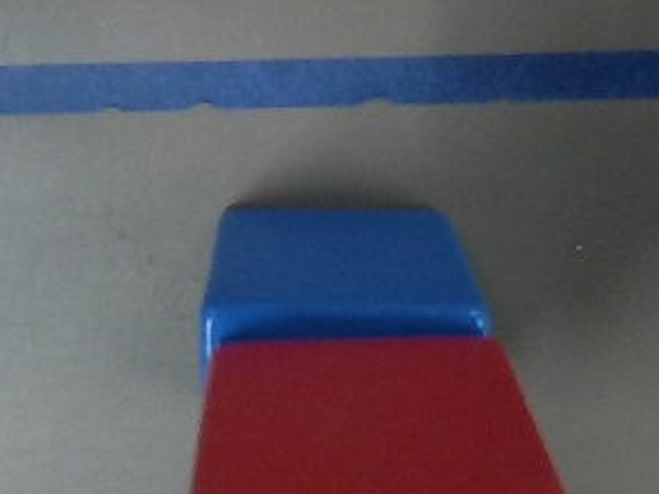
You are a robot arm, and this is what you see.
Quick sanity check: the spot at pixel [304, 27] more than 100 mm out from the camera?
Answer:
Yes.
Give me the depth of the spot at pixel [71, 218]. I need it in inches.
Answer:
About 8.5 in.
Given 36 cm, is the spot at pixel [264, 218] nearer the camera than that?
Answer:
Yes.
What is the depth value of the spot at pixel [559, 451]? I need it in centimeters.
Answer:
About 24.1 cm.
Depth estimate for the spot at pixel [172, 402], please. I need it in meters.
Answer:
About 0.233 m.
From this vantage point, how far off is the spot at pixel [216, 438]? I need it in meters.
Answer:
About 0.145 m.
